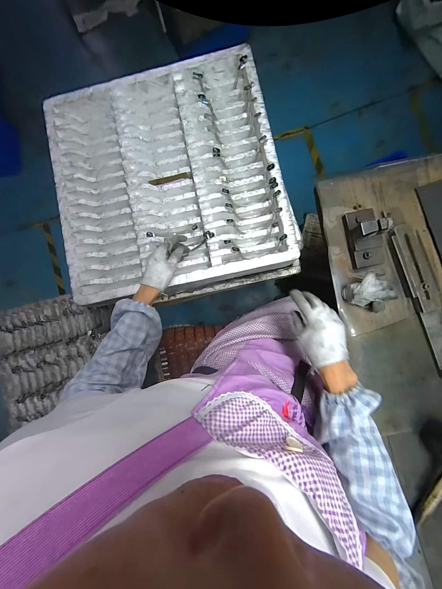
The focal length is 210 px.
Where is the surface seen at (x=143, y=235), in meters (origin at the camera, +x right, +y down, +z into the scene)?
(-0.187, -0.144, 0.511)

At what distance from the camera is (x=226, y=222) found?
1.607 feet

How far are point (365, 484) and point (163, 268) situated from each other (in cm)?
48.3

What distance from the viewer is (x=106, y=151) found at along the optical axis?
0.559m

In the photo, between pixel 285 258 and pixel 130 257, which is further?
pixel 130 257

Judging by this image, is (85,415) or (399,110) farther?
(399,110)

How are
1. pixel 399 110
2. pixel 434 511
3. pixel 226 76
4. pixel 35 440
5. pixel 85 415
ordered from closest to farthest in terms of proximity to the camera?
pixel 35 440, pixel 85 415, pixel 434 511, pixel 226 76, pixel 399 110

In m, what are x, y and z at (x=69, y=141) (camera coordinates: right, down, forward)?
(-0.400, -0.405, 0.555)

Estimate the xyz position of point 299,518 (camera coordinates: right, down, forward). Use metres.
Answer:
(0.075, 0.216, 0.203)

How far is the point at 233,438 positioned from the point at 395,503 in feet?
0.948

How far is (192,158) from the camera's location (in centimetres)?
51.4

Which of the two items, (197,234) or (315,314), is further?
(197,234)

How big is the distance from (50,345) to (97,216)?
1.880ft

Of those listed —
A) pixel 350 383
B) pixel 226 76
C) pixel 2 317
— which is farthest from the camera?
pixel 2 317

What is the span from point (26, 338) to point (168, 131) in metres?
0.930

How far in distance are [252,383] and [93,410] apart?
20.1 centimetres

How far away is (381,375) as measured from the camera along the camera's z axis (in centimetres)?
48.3

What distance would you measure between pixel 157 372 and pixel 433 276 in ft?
2.539

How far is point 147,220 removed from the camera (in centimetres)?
52.3

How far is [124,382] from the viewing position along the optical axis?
39.8cm

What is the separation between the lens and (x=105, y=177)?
567mm

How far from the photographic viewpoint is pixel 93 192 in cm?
55.5

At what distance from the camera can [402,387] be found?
0.477 m
